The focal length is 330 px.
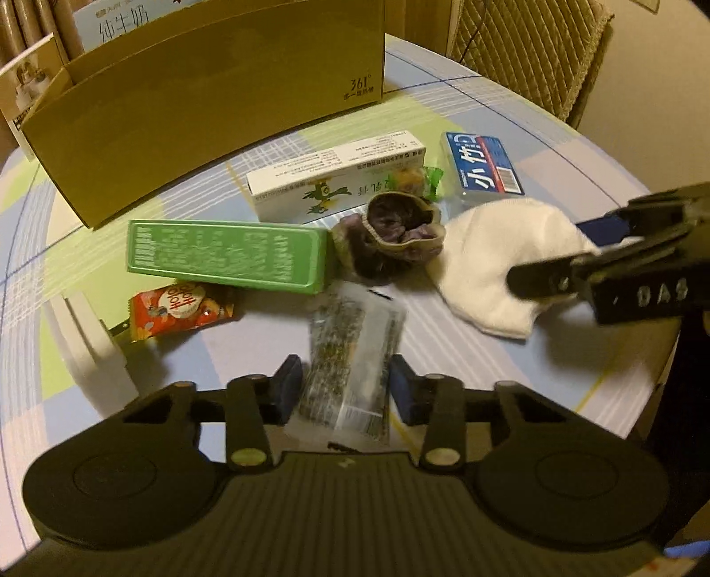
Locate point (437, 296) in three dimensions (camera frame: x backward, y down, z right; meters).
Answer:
(-0.193, 0.008, 0.054)

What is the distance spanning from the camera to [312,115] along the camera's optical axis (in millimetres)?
296

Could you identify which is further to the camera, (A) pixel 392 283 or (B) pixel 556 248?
(A) pixel 392 283

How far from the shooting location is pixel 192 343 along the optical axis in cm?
17.9

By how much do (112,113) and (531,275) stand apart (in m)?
0.30

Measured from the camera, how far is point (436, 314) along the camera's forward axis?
18.6 centimetres

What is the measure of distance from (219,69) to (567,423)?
0.29 meters

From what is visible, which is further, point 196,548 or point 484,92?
point 484,92

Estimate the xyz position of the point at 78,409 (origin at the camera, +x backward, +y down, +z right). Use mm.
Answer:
(-151, 83, -175)

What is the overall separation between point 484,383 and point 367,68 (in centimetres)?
29.9

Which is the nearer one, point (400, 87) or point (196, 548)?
point (196, 548)

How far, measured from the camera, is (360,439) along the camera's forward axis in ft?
0.43

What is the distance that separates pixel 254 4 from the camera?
24.6 centimetres

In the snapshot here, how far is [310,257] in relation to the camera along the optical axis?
143 millimetres

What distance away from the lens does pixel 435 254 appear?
17.2 centimetres

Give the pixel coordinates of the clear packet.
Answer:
(350, 355)

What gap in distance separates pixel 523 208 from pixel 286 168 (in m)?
0.15

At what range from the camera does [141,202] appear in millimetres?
255
